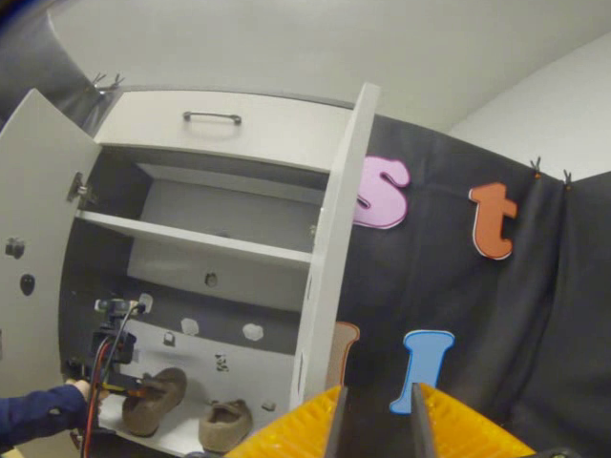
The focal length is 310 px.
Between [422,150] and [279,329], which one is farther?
[422,150]

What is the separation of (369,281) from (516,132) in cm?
141.5

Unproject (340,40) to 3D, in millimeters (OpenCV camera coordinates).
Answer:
(121, -1286, 1525)

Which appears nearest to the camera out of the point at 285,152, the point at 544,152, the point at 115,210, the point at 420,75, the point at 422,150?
the point at 285,152

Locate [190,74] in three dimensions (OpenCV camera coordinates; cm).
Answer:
(-90.6, -126.9, 188.9)

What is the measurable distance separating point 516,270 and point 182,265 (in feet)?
3.052

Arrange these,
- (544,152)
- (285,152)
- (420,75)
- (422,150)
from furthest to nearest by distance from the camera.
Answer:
1. (420,75)
2. (544,152)
3. (422,150)
4. (285,152)

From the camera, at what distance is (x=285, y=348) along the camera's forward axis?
692mm

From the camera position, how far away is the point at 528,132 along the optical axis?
124.9 cm

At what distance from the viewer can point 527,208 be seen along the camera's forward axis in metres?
0.803

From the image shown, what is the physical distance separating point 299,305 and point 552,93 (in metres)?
1.729

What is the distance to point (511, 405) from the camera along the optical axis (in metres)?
0.665

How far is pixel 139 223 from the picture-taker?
0.470 m

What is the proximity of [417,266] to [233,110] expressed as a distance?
0.579 m

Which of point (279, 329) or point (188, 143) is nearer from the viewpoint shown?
point (188, 143)

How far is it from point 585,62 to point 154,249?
6.812ft

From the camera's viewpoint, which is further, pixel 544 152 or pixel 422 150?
pixel 544 152

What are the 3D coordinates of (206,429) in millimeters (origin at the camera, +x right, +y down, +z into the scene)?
(-210, 399, 434)

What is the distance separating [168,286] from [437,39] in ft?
6.072

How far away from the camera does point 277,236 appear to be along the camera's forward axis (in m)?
0.745

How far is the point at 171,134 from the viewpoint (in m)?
0.482

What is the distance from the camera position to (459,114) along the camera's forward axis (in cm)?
199.2

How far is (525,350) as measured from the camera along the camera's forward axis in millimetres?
703
